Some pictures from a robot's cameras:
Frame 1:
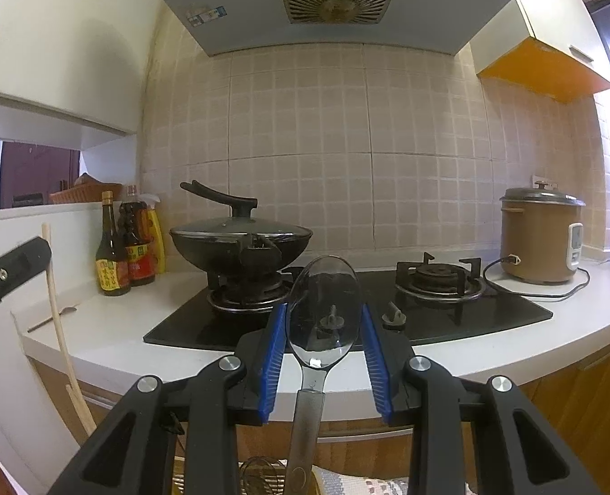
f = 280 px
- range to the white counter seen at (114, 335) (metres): 0.395
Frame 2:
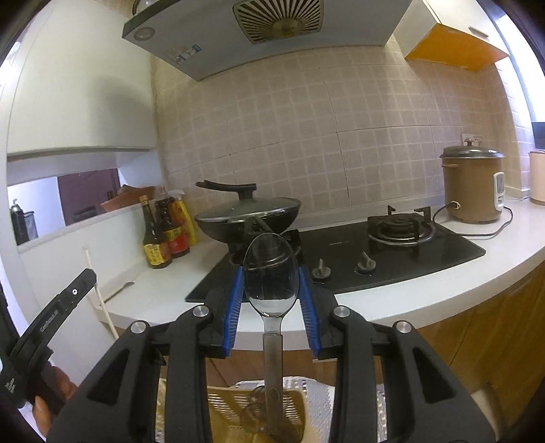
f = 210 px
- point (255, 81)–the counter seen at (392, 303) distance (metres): 0.894
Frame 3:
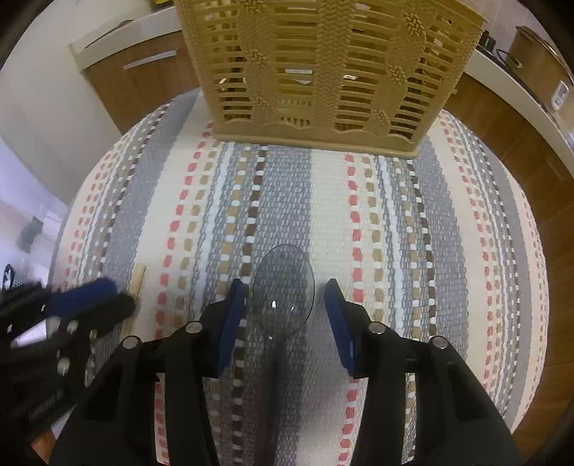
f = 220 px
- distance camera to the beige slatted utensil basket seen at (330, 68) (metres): 0.101
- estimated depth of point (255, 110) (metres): 0.141
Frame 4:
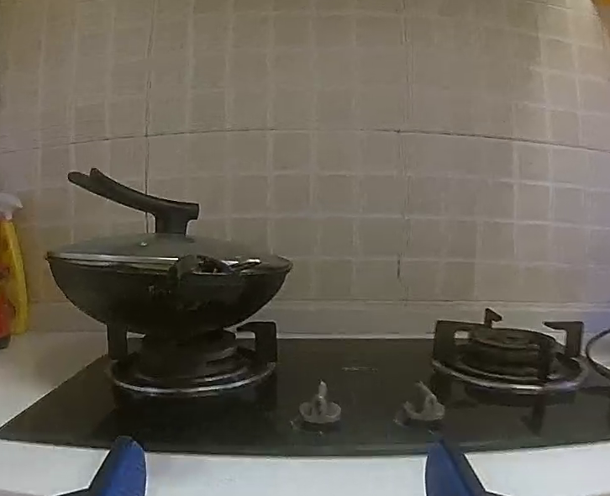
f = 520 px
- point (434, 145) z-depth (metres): 0.895
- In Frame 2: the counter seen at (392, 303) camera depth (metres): 0.286
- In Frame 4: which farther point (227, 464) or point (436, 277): point (436, 277)
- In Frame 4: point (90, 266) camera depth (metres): 0.510
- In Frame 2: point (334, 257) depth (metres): 0.505
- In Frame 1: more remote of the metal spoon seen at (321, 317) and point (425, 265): point (425, 265)
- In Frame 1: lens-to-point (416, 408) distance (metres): 0.061
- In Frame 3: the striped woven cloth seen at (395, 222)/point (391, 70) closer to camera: point (391, 70)
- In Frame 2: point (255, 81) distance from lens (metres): 0.740
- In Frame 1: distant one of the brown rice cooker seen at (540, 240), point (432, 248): point (432, 248)
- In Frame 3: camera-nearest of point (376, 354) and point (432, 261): point (376, 354)
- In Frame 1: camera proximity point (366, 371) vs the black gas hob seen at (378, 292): point (366, 371)
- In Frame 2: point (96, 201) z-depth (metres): 1.048
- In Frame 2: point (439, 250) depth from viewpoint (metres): 0.376
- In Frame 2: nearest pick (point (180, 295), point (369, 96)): point (180, 295)
